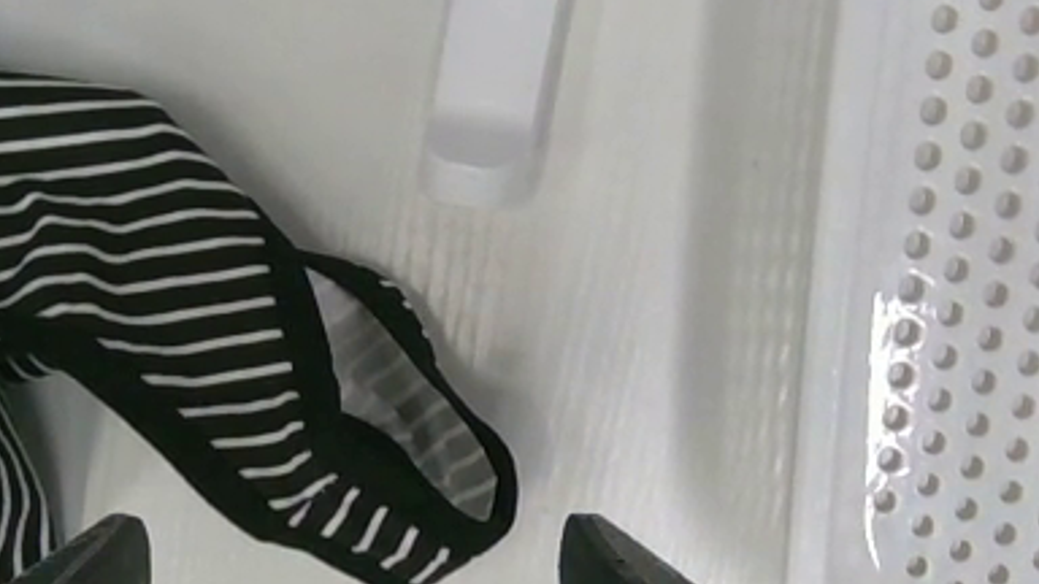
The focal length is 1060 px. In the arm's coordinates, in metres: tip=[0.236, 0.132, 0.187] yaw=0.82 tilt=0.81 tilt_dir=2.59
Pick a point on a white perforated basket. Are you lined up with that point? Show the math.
White perforated basket: at (1018, 547)
Where the gripper would land if lowered vertically: (475, 414)
Gap right in the image: about 0.151 m
Gap up in the image: about -0.036 m
Image right, in the arm's axes = (cos(yaw), sin(yaw)) = (cos(0.82), sin(0.82)) = (0.682, 0.731)
Image up, in the arm's axes = (-sin(yaw), cos(yaw)) = (-0.731, 0.682)
Move = gap right * image right + gap up * image up = 0.151 * (0.682, 0.731) + (-0.036) * (-0.731, 0.682) = (0.129, 0.086) m
New position = tip + move = (0.236, 0.132) + (0.129, 0.086) = (0.365, 0.218) m
Length of the move = sqrt(0.129^2 + 0.086^2) = 0.155 m
Lined up (within 0.02 m)? 0.155 >= 0.02, so no
